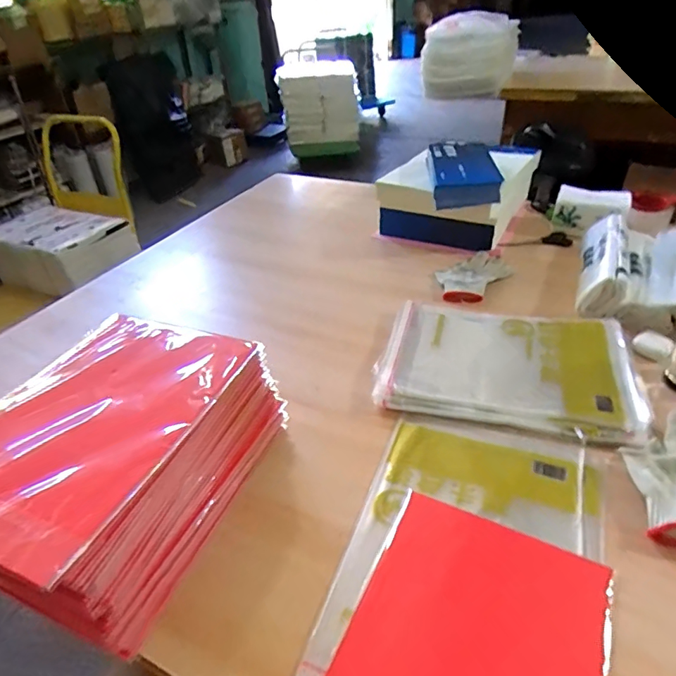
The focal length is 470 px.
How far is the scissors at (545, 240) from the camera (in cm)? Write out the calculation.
Opposite edges: (500, 243), (572, 244)
Actual size across the view ≈ 16.0 cm
Apparent size = √((572 - 500)² + (244 - 243)²) = 72 px
Distance = focal length × actual size / apparent size = 470 × 16.0 / 72 = 104.4 cm
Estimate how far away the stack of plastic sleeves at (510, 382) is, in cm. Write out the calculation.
Opposite edges: (373, 371), (647, 398)
Actual size across the view ≈ 41.3 cm
Apparent size = √((647 - 373)² + (398 - 371)²) = 275 px
Distance = focal length × actual size / apparent size = 470 × 41.3 / 275 = 70.6 cm
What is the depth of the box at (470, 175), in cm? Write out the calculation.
Opposite edges: (430, 176), (502, 176)
Actual size across the view ≈ 15.5 cm
Apparent size = 502 - 430 = 72 px
Distance = focal length × actual size / apparent size = 470 × 15.5 / 72 = 101.2 cm
